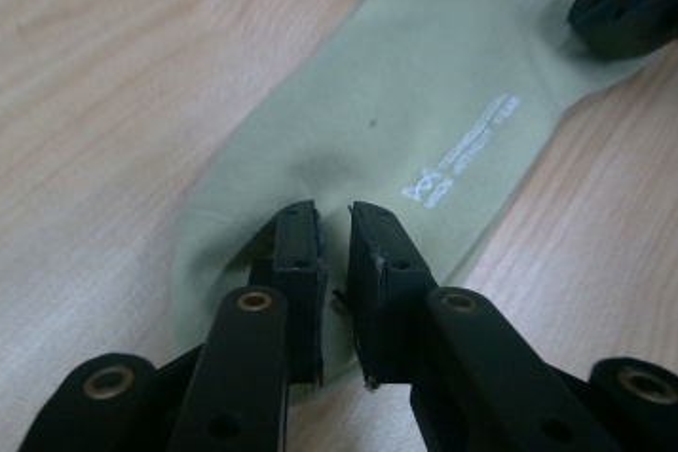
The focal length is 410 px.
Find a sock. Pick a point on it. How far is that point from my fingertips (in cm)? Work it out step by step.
Where the fingertips would meet: pixel (329, 251), depth: about 11.4 cm
Sock: pixel (386, 111), depth: about 11.6 cm
Forward = object depth - fingertip depth = 11.6 - 11.4 = 0.2 cm
Right of the fingertips: about 1.6 cm
Down from the fingertips: about -4.0 cm
Distance = sqrt(forward^2 + right^2 + down^2) = sqrt(0.2^2 + 1.6^2 + (-4.0)^2) = 4.3 cm
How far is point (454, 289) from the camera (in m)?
0.07
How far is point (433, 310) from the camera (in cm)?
6.9
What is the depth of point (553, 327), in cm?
11.8
